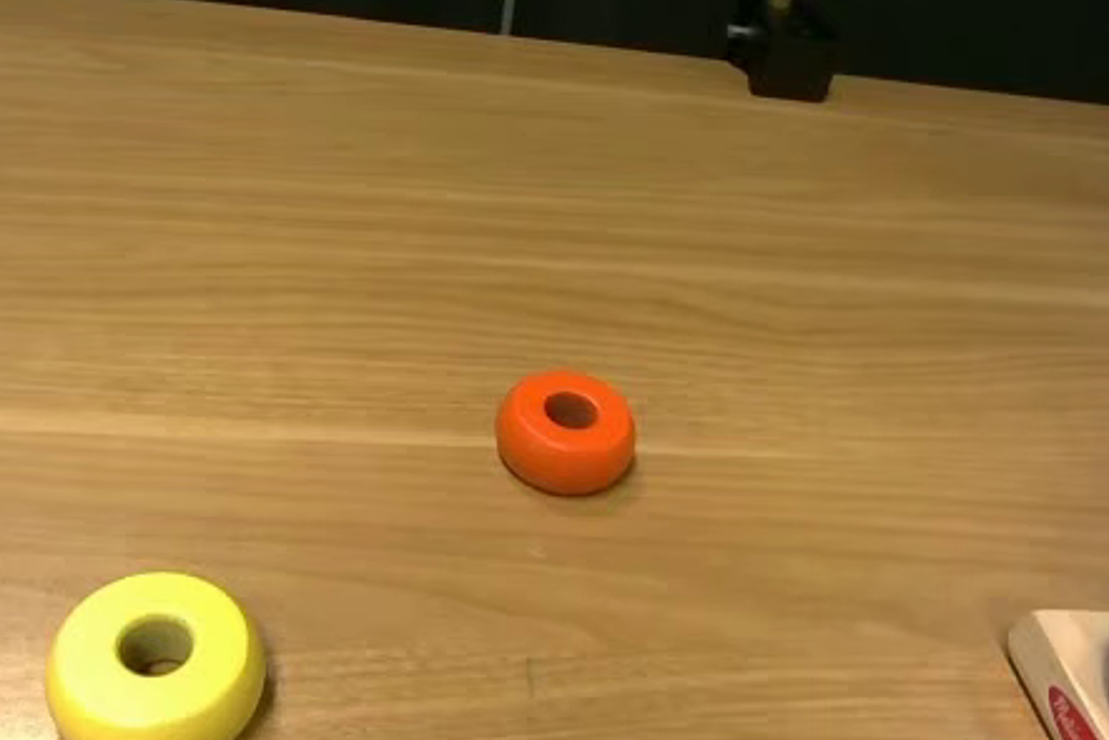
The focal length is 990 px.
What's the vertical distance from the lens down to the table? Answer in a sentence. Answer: The camera is at 8.3 inches.
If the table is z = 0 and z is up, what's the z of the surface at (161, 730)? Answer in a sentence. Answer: It's 0.7 inches up.
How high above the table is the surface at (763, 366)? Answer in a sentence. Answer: It's 0.0 inches up.
